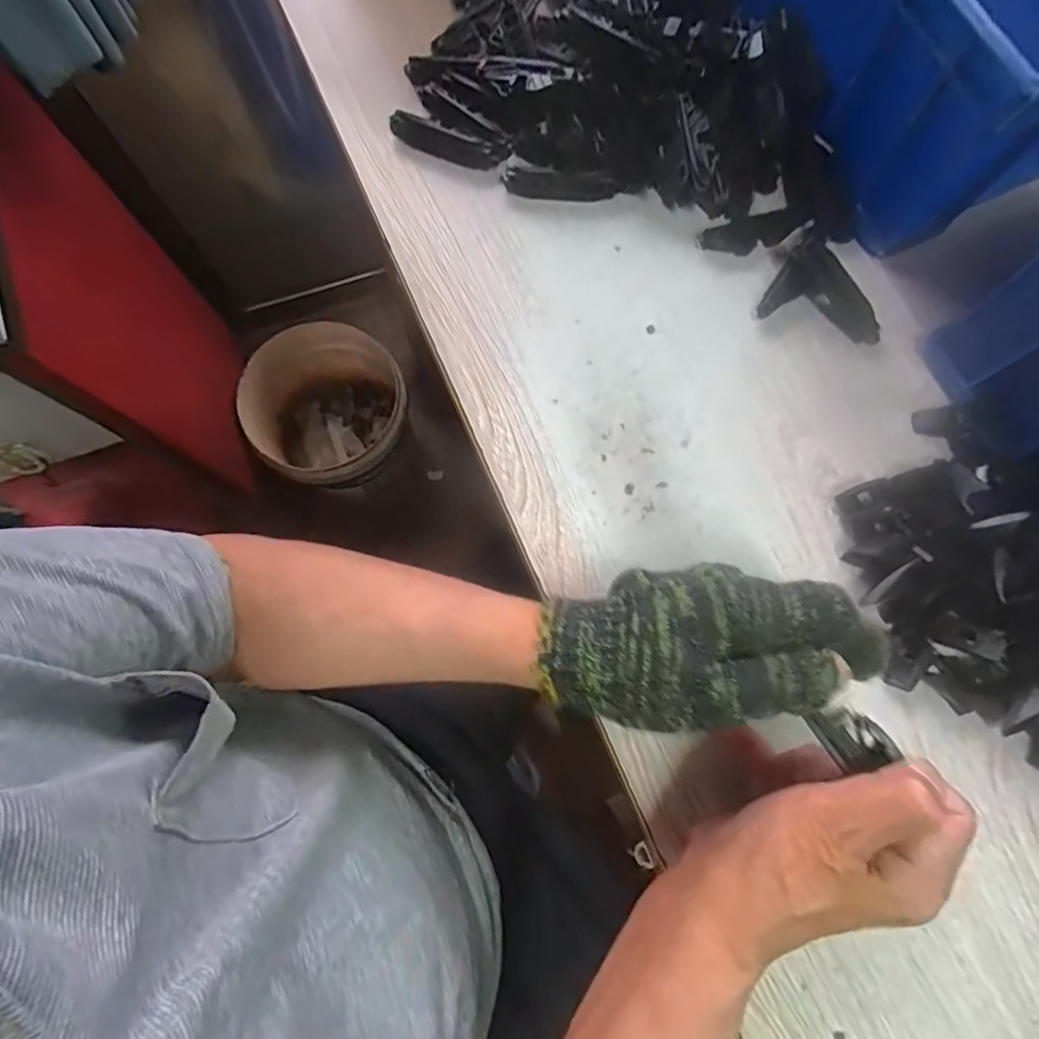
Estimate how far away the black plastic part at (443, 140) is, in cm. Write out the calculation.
Edges: (389, 121), (506, 160)
Physical span ~ 8.7 cm
Span in pixels = sqrt((506 - 389)**2 + (160 - 121)**2) = 123 px
Focal length ~ 570 px
Distance = focal length * physical span / span in pixels = 570 * 8.7 / 123 = 40.3 cm
